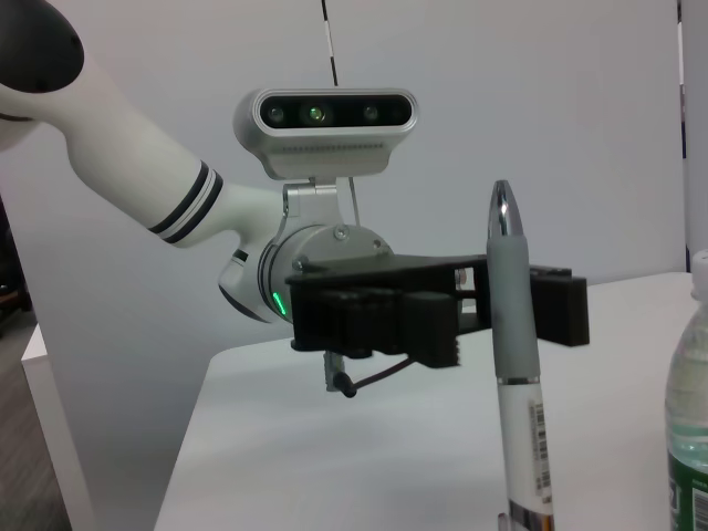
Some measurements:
Measured in 3D, the distance from point (632,178) to the bottle at (690,420) is 22 inches.
Measured in 3D, the distance from point (660,158) to point (639,76) is 4 inches.
Measured in 3D, the distance from point (245,331) to point (595,466) is 19 inches.
Measured in 3D, the distance from point (418,493) to point (229,238) is 17 inches.
In camera coordinates, the bottle at (690,420) has a depth of 12 inches.
Measured from the camera, point (418,493) is 18 inches away.
